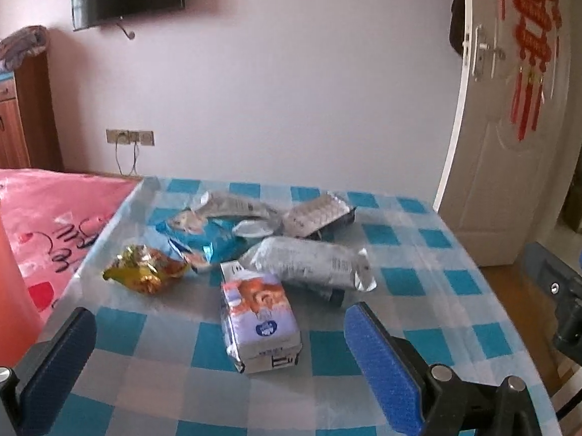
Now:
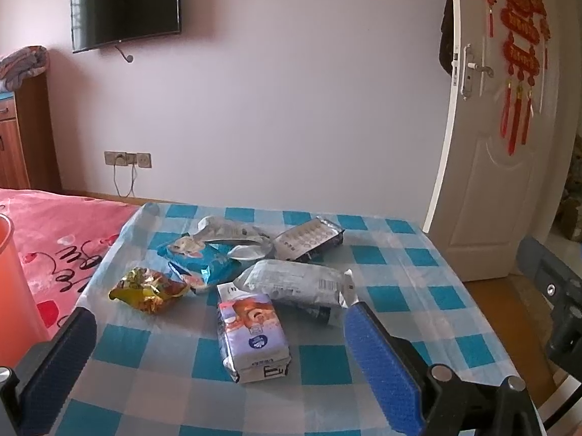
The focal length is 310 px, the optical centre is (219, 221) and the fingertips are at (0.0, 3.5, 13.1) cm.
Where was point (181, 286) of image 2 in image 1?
[182, 265]
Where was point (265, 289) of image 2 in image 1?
[273, 268]
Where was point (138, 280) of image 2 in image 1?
[134, 258]
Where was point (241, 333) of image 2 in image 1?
[247, 318]
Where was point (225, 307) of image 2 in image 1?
[229, 288]
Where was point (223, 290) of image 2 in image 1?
[227, 269]
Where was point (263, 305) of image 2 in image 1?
[272, 286]
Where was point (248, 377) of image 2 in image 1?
[254, 367]
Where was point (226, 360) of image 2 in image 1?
[230, 347]
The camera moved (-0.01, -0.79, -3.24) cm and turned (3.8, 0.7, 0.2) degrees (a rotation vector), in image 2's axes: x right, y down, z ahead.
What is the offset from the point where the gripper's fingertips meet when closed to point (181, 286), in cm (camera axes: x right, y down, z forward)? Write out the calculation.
In image 1: (182, 265)
Lens distortion: small
Corrected for the turn = (182, 265) rotated by (-3.8, -0.7, -0.2) degrees = (178, 286)
Shift in x = 178 − 181 = -3 px, too small to triangulate
Depth by eye ≈ 38.0 cm
Right of the camera = (x − centre x) × depth / focal length = (181 − 219) × 38.0 / 310 = -4.7 cm
Down from the camera = (y − centre y) × depth / focal length = (286 − 221) × 38.0 / 310 = 8.0 cm
From the fingertips = (right, down, depth) − fingertips = (-4.7, 8.0, 38.0) − (0.0, 3.5, 13.1) = (-4.7, 4.5, 24.9) cm
Between the fingers? no
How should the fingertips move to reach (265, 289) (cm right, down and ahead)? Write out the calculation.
In image 1: (273, 268)
Lens distortion: small
Corrected for the turn = (273, 268) rotated by (-3.8, -0.7, -0.2) degrees = (270, 289)
Shift in x = 270 − 265 = 5 px, too small to triangulate
Depth by eye ≈ 32.9 cm
Right of the camera ≈ 5.0 cm
Down from the camera ≈ 7.4 cm
From the fingertips = (right, down, depth) − fingertips = (5.0, 7.4, 32.9) − (0.0, 3.5, 13.1) = (5.0, 3.9, 19.8) cm
Between the fingers? no
